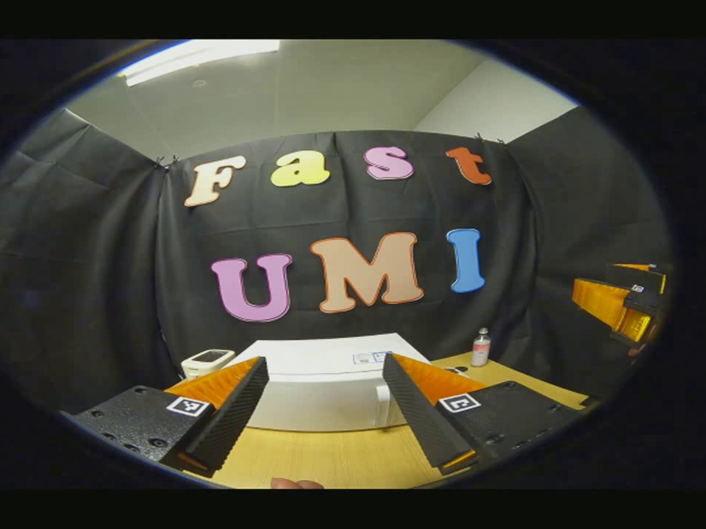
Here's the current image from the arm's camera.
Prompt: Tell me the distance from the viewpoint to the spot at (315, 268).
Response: 0.713 metres

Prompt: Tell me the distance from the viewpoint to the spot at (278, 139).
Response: 0.728 metres

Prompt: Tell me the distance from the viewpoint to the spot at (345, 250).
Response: 0.711 metres

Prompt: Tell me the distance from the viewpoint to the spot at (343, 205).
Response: 0.734 metres

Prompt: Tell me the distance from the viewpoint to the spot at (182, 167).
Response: 0.686 metres

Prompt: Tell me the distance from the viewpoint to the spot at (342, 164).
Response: 0.743 metres

